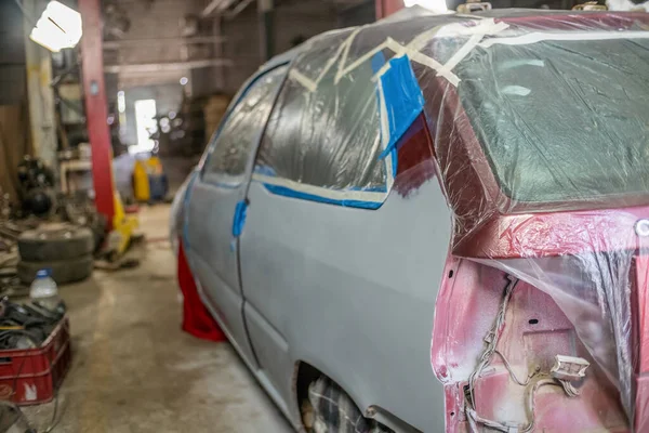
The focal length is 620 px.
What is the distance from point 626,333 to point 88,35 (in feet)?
25.9

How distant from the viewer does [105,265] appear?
6727 millimetres

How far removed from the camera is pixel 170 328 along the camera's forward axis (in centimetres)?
459

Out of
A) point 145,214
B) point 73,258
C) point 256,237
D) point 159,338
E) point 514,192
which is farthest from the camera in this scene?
point 145,214

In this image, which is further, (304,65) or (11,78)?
(11,78)

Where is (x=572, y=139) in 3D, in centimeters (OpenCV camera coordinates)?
(63, -20, 157)

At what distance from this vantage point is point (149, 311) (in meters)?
5.08

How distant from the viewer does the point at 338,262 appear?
1.82 meters

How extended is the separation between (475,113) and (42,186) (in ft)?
26.8

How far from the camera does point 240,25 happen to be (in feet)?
56.9

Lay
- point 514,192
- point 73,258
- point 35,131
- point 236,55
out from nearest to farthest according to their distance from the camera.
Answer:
1. point 514,192
2. point 73,258
3. point 35,131
4. point 236,55

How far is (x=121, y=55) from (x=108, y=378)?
15.0 meters

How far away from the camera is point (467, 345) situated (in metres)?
1.45

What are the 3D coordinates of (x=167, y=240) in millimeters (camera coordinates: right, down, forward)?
(-2152, 333, 8469)

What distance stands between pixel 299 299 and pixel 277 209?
0.44 metres

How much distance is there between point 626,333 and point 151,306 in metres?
4.41

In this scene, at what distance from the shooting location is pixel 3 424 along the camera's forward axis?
2.62 meters

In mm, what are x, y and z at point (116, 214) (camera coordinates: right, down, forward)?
(-2747, -21, 8172)

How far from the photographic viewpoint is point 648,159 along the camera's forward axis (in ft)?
5.12

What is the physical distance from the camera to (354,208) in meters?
1.81

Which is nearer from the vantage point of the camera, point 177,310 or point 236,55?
point 177,310

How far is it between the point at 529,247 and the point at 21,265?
5.79 m
